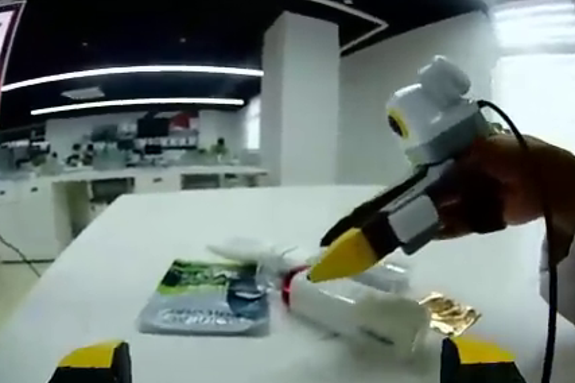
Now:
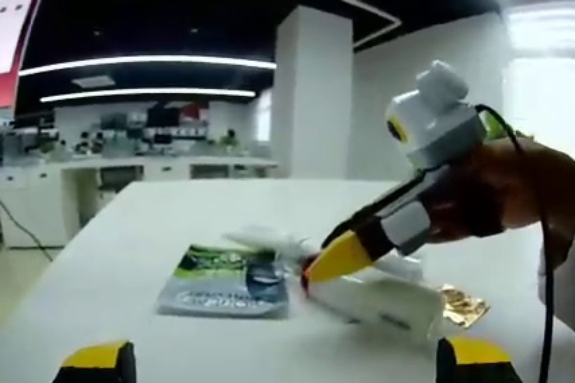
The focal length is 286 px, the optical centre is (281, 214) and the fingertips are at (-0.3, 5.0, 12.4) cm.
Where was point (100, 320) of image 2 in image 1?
[88, 333]
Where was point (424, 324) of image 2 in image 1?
[408, 338]
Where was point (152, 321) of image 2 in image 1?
[137, 337]
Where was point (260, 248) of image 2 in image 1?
[243, 261]
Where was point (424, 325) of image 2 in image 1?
[408, 339]
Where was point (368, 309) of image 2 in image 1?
[350, 324]
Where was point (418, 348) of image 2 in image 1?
[403, 362]
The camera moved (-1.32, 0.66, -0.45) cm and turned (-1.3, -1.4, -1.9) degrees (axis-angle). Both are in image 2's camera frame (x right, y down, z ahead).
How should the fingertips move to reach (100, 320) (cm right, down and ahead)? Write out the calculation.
Same point in image 1: (88, 333)
Lens distortion: too large to triangulate
Depth ≈ 19.5 cm
Right of the camera ≈ -15.3 cm
Down from the camera ≈ 8.9 cm
Offset = (right, down, depth) - fingertips = (-15.3, 8.9, 19.5) - (-0.3, 5.0, 12.4) = (-15.0, 3.9, 7.1) cm
If I closed now, would that point be between the fingertips? no
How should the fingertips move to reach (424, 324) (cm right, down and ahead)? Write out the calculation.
Same point in image 1: (408, 338)
Lens distortion: too large to triangulate
Depth ≈ 17.8 cm
Right of the camera ≈ 10.4 cm
Down from the camera ≈ 7.9 cm
Offset = (right, down, depth) - fingertips = (10.4, 7.9, 17.8) - (-0.3, 5.0, 12.4) = (10.7, 2.9, 5.4) cm
If I closed now, would that point be between the fingertips? no
